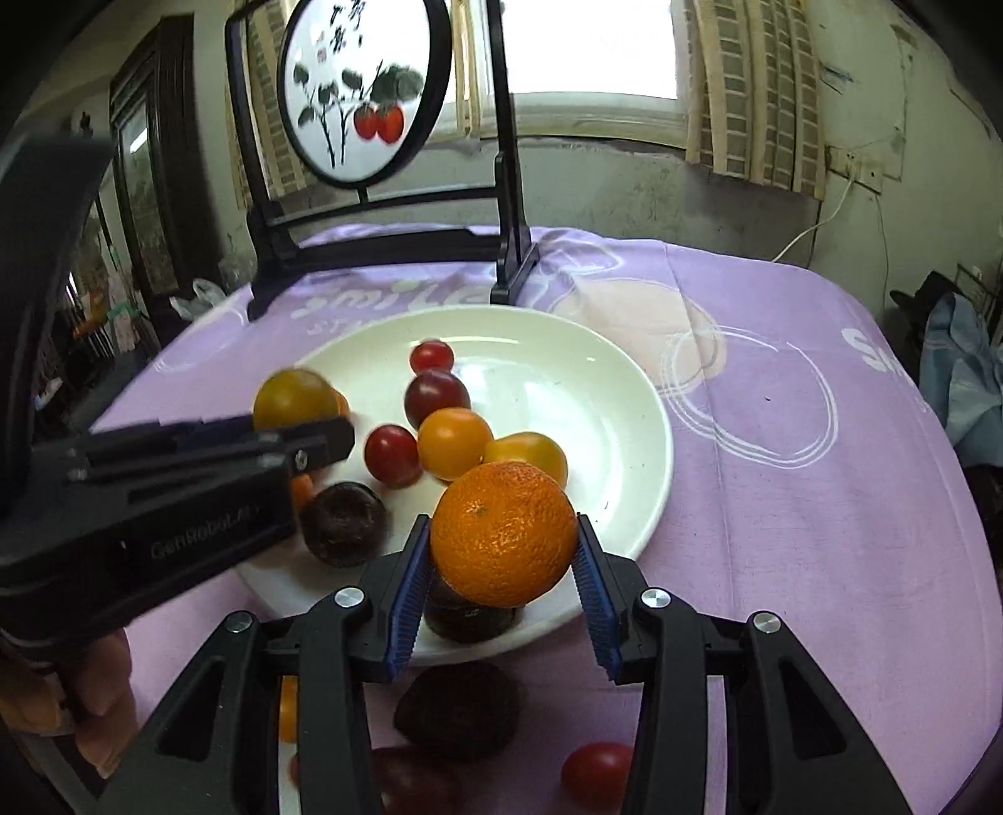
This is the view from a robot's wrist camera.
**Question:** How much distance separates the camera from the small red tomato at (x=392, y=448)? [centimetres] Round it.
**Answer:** roughly 19 centimetres

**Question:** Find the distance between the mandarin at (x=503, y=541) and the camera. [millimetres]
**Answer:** roughly 95 millimetres

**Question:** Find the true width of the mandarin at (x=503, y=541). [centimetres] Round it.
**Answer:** roughly 4 centimetres

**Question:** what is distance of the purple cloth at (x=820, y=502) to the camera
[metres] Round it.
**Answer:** roughly 0.17 metres

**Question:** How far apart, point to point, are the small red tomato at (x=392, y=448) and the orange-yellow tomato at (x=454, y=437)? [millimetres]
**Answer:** roughly 36 millimetres

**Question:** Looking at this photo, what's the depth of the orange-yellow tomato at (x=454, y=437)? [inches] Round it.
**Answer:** roughly 7 inches

